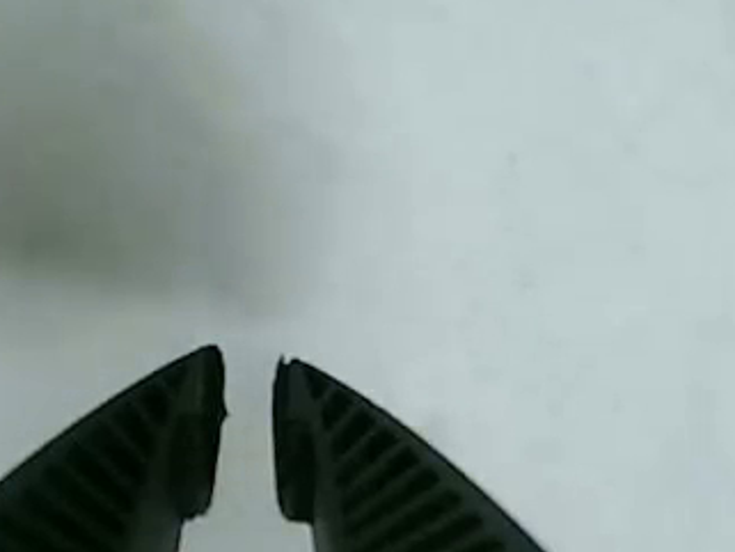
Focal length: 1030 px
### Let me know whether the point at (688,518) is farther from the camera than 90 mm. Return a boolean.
true

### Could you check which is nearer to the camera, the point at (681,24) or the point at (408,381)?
The point at (681,24), it seems.

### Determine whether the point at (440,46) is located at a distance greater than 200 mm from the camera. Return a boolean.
false

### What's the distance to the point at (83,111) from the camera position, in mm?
Roughly 128 mm from the viewpoint.

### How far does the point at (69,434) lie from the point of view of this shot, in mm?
Roughly 114 mm from the viewpoint.

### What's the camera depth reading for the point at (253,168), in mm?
It's roughly 131 mm from the lens.

